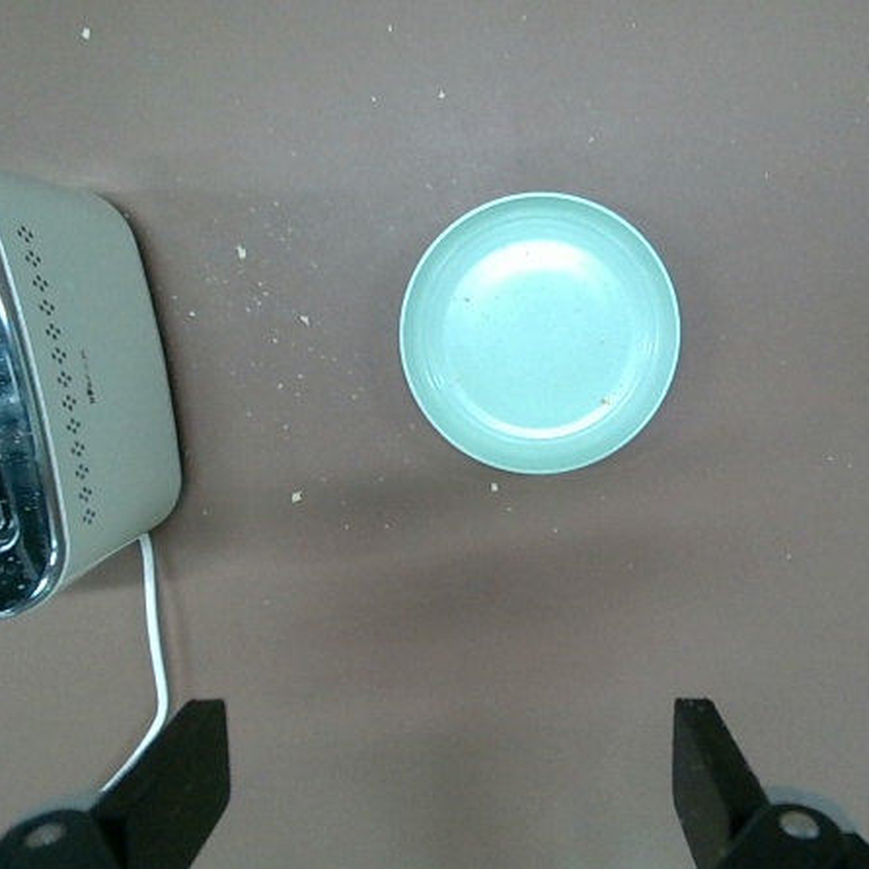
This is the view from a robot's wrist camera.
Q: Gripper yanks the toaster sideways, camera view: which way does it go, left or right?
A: right
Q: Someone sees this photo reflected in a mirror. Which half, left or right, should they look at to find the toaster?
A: right
